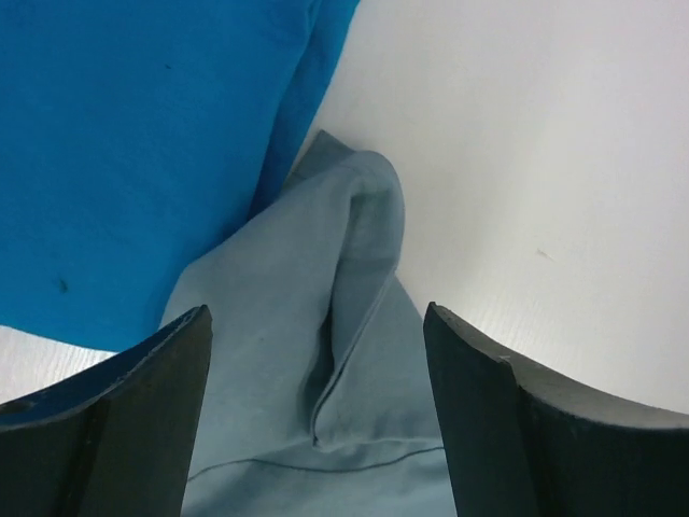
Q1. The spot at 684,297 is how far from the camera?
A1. About 0.292 metres

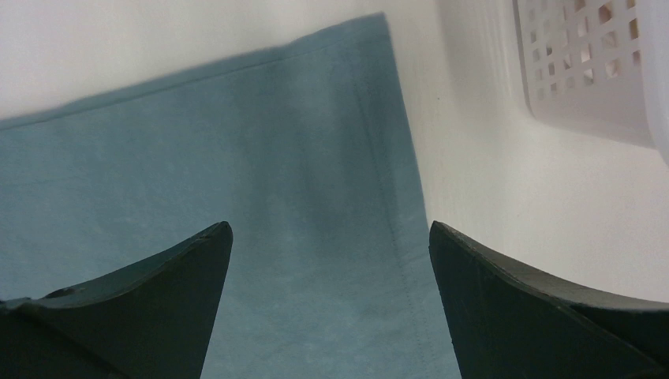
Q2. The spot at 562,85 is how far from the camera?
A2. About 0.176 metres

